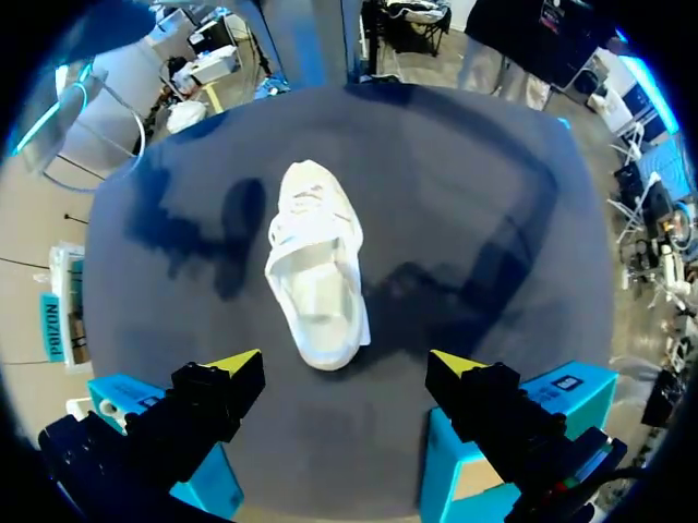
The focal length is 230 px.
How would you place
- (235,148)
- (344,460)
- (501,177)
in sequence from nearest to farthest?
(344,460) < (501,177) < (235,148)

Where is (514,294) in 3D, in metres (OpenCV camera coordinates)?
(0.285, 0.047, 0.316)

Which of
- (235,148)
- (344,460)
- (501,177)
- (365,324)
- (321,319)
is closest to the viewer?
(321,319)

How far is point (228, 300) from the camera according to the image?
1.142ft

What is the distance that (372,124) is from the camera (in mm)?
368

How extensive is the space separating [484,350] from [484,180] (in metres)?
0.296

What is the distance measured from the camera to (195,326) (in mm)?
348

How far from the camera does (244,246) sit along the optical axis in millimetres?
356

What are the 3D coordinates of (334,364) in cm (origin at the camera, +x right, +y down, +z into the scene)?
(-1.3, 10.3, 22.8)

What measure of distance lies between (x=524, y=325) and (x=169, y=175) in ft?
2.616

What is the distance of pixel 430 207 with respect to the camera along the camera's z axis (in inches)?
13.51

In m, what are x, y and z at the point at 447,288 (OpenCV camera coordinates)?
(0.153, 0.032, 0.327)

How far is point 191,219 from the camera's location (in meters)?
0.371

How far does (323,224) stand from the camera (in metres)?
0.225

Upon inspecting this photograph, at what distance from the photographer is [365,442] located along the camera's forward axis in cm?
30.4

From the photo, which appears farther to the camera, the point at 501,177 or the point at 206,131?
the point at 206,131

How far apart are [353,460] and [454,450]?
0.203m

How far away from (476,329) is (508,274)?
0.112m

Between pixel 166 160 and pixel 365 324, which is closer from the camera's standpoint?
pixel 365 324

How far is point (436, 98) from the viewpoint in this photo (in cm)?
37.0

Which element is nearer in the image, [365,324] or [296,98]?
[365,324]

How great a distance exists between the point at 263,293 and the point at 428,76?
6.276 ft

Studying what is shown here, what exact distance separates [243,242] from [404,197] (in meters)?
0.272
